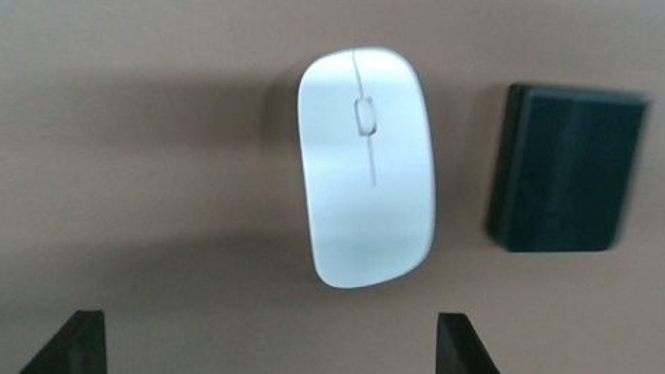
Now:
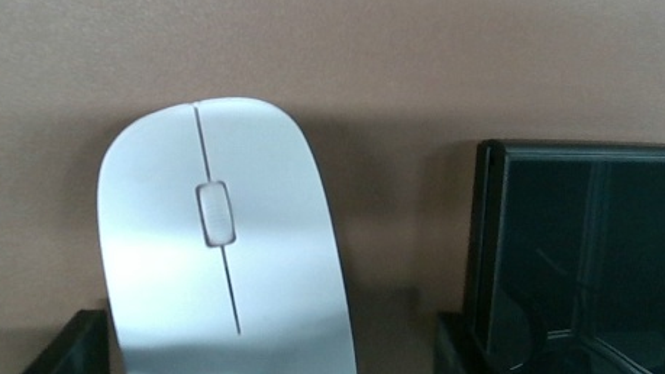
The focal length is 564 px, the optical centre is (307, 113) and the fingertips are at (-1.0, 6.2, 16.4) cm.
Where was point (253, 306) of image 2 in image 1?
[383, 169]
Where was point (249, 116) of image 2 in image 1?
[384, 59]
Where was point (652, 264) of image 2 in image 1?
[607, 167]
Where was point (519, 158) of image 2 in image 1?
[536, 95]
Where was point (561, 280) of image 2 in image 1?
[553, 174]
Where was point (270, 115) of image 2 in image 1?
[395, 59]
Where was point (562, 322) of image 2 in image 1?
[552, 200]
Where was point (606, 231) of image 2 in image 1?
[582, 145]
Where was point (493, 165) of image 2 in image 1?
[521, 99]
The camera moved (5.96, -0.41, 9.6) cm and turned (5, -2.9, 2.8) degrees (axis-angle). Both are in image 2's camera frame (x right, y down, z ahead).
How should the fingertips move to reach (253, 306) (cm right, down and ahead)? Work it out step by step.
Same point in image 1: (383, 169)
Lens distortion: small
With the camera's turn undone = (383, 169) rotated by (-5, 2.9, -2.8) degrees = (417, 215)
Shift in x = 417 - 253 = 164 px
Pixels from centre = 417 - 307 = 110 px
Depth = (focal length × move right - pixels from centre × move ahead) / shift = (564 × 5.96 - 110 × 9.6) / 164 = (3361.44 - 1056) / 164 = 2305.44 / 164 = 14.1 cm
Right of the camera = (x - centre x) × depth / focal length = (253 - 307) × 14.1 / 564 = -1.3 cm
Down from the camera = (y - centre y) × depth / focal length = (306 - 113) × 14.1 / 564 = 4.8 cm
From the fingertips = (right, down, depth) - fingertips = (-1.3, 4.8, 14.1) - (-1.0, 6.2, 16.4) = (-0.3, -1.4, -2.3) cm
Between the fingers? maybe
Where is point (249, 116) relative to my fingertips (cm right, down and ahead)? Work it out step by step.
Same point in image 1: (384, 59)
Lens distortion: small
With the camera's turn undone = (384, 59) rotated by (-5, 2.9, -2.8) degrees = (411, 104)
Shift in x = 411 - 249 = 162 px
Pixels from centre = 411 - 307 = 104 px
Depth = (focal length × move right - pixels from centre × move ahead) / shift = (564 × 5.96 - 104 × 9.6) / 162 = (3361.44 - 998.4) / 162 = 2363.04 / 162 = 14.6 cm
Right of the camera = (x - centre x) × depth / focal length = (249 - 307) × 14.6 / 564 = -1.5 cm
Down from the camera = (y - centre y) × depth / focal length = (116 - 113) × 14.6 / 564 = 0.1 cm
From the fingertips = (right, down, depth) - fingertips = (-1.5, 0.1, 14.6) - (-1.0, 6.2, 16.4) = (-0.5, -6.1, -1.8) cm
Between the fingers? no
